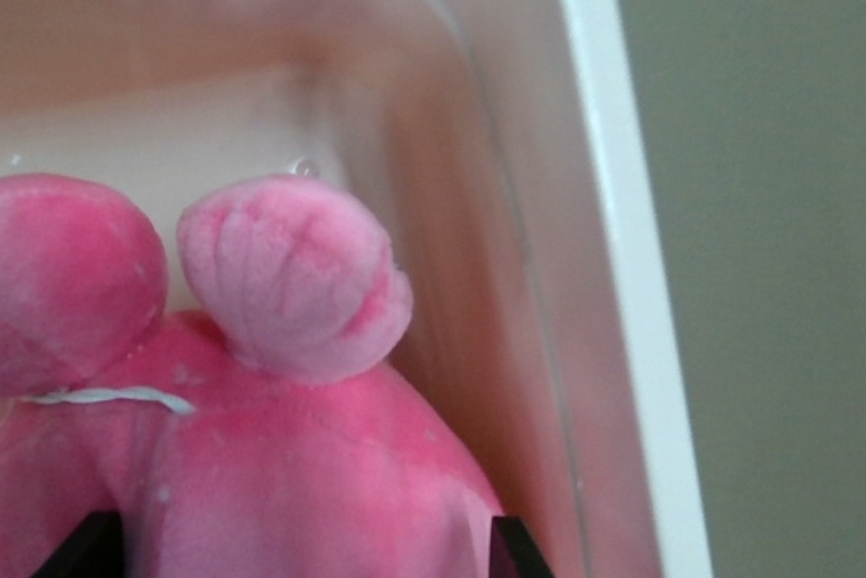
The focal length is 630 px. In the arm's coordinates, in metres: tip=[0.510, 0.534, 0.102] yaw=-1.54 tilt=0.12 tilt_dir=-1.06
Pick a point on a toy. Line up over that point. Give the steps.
Toy: at (305, 510)
Where the gripper would land: (312, 531)
Gap right in the picture ~ -0.003 m
Gap up in the picture ~ 0.011 m
Picture right, in the arm's axes = (cos(yaw), sin(yaw)) = (cos(-1.54), sin(-1.54)) = (0.031, -1.000)
Picture up, in the arm's axes = (-sin(yaw), cos(yaw)) = (1.000, 0.031)
Move = gap right * picture right + gap up * picture up = -0.003 * (0.031, -1.000) + 0.011 * (1.000, 0.031) = (0.011, 0.003) m
Target = tip + move = (0.510, 0.534) + (0.011, 0.003) = (0.521, 0.537) m
Length of the move = sqrt(0.011**2 + 0.003**2) = 0.011 m
Lined up already (within 0.02 m)? 0.011 < 0.02, so yes
